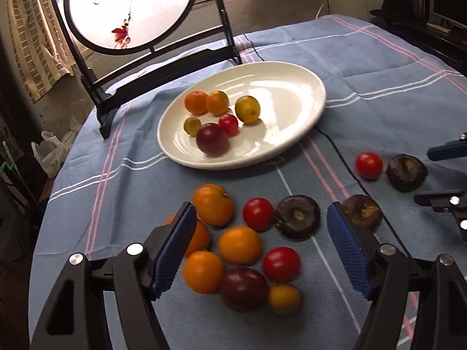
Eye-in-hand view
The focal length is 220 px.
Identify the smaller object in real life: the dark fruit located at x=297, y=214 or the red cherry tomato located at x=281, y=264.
red cherry tomato

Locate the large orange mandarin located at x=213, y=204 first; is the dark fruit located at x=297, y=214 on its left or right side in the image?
right

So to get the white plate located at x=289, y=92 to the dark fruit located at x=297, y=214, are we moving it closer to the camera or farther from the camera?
closer

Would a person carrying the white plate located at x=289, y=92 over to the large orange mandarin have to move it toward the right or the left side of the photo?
left

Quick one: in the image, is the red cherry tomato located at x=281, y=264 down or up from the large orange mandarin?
down

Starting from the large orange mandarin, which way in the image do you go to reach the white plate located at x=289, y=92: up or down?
up

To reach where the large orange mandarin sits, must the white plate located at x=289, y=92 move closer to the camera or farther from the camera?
closer

